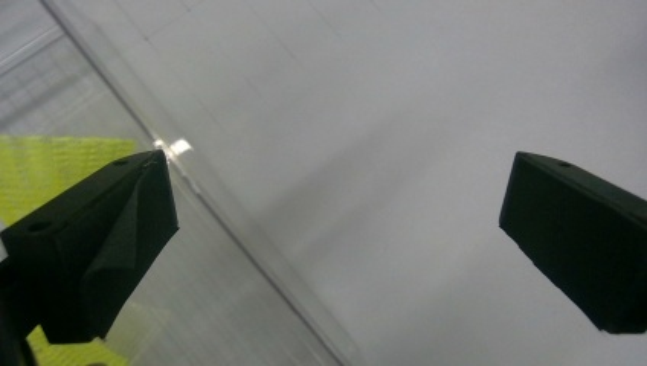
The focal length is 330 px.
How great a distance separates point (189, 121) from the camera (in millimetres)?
188

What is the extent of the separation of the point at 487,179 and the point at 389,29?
4.28 inches

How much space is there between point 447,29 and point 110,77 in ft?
0.67

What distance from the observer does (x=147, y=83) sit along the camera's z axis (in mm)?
189

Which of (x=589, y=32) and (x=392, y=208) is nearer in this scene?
(x=392, y=208)

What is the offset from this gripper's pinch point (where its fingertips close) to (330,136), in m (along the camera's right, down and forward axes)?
(-0.001, -0.023, 0.085)

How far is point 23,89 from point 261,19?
0.457 feet

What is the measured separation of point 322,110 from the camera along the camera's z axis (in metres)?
0.20

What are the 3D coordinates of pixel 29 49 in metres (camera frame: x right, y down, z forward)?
(-0.167, -0.076, 0.187)

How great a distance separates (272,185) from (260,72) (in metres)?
0.07

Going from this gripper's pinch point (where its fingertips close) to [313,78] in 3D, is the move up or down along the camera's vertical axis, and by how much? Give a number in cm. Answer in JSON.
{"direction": "up", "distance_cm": 5.8}

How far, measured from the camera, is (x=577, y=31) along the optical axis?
21.3cm

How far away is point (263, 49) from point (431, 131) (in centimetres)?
11.1

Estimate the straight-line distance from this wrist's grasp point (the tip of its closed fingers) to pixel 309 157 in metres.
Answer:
0.09

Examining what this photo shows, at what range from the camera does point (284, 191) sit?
0.615 feet

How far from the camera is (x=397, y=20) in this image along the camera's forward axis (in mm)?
205

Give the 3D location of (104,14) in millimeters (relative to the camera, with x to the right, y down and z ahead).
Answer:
(-128, -99, 192)

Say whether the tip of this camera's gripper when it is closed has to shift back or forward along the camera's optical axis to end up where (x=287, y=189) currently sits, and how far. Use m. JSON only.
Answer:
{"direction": "forward", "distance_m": 0.080}

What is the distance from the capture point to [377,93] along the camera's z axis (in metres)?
0.20

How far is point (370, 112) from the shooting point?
197mm

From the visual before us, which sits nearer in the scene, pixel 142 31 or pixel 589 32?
pixel 142 31

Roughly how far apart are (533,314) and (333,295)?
11.7 centimetres

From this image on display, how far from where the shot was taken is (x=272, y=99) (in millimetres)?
193

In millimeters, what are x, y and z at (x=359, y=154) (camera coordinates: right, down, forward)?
(21, -17, 193)

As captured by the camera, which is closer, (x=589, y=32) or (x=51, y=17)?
(x=51, y=17)
